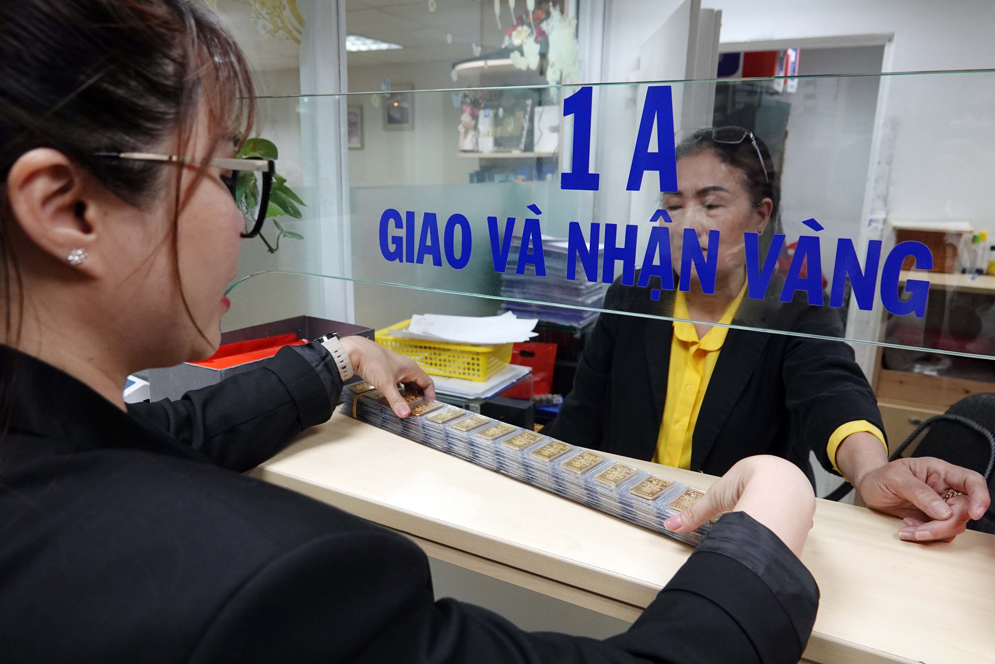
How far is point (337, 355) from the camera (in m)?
0.83
